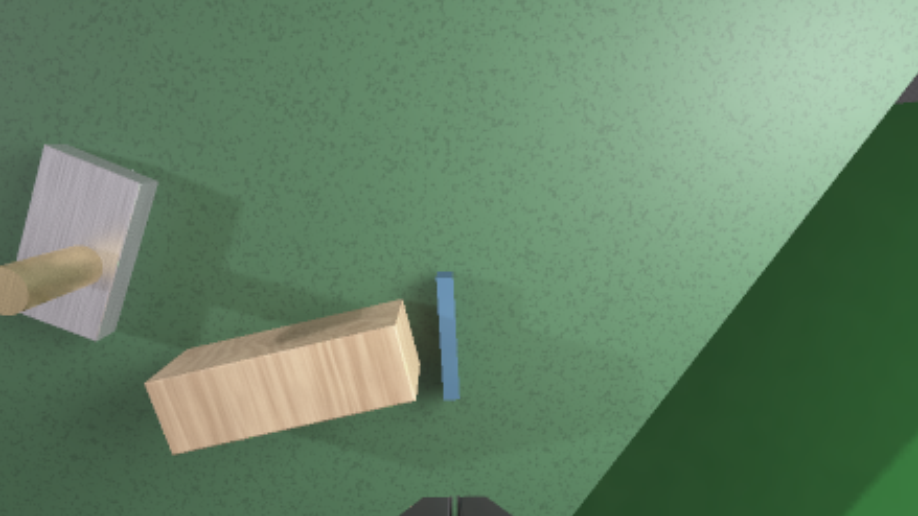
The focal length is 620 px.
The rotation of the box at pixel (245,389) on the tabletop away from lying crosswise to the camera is 13 degrees.
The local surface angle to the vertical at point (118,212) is 89 degrees.
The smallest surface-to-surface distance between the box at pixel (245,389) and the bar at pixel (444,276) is 0.012 m.
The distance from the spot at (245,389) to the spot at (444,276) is 0.105 m.
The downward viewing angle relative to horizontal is 80 degrees.
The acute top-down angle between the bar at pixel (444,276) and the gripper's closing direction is 88 degrees.
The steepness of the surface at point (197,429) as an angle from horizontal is 0 degrees.
